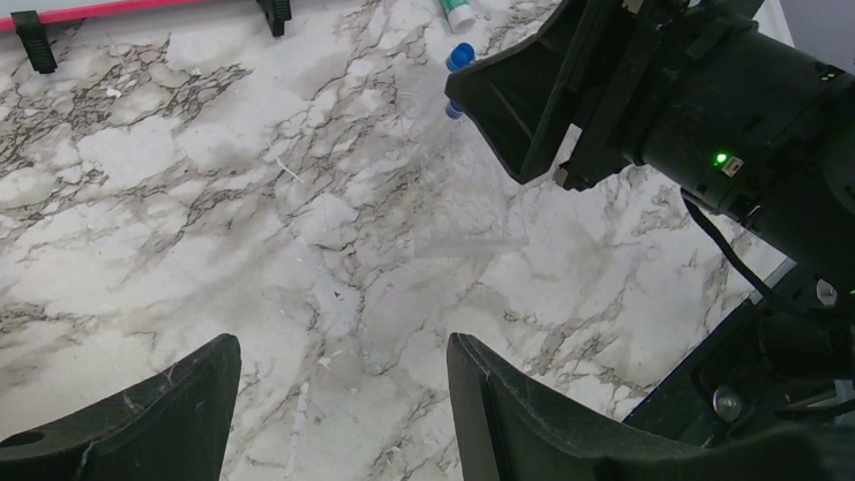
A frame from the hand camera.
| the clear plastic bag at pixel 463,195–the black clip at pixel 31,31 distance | 0.295 meters |
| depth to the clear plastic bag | 0.388 meters |
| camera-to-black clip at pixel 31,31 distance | 0.281 meters |
